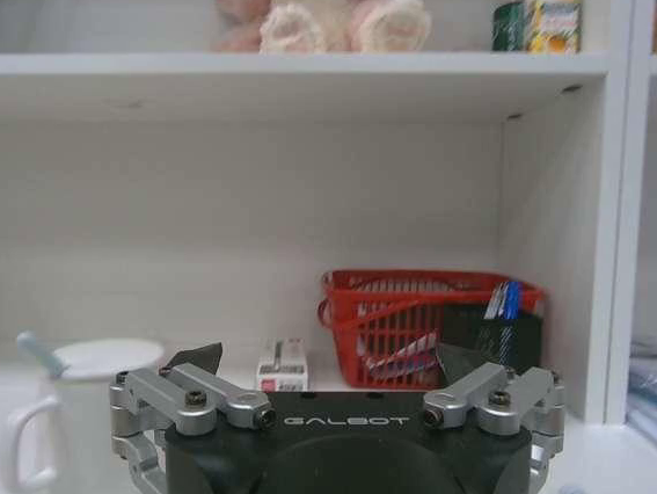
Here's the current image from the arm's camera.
Looking at this photo, is the black pen holder at (x=498, y=335) or point (x=248, y=48) farther from where the picture was taken?
Of the pair the black pen holder at (x=498, y=335) and point (x=248, y=48), the one farther out is point (x=248, y=48).

Can you tell if point (x=265, y=93) is closer to the camera than point (x=108, y=21)? Return a boolean.
true

How much is the distance from point (x=108, y=21) to the black pen holder at (x=498, y=335)?
The distance separating point (x=108, y=21) and the black pen holder at (x=498, y=335) is roughly 67.4 centimetres.

Can you tell how far point (x=101, y=423) is from the camera?
The distance between the lens and point (x=101, y=423) is 27.5 centimetres.

what is distance of point (x=128, y=41) to the camera
From the look of it, point (x=128, y=41) is 57.4 centimetres from the camera.

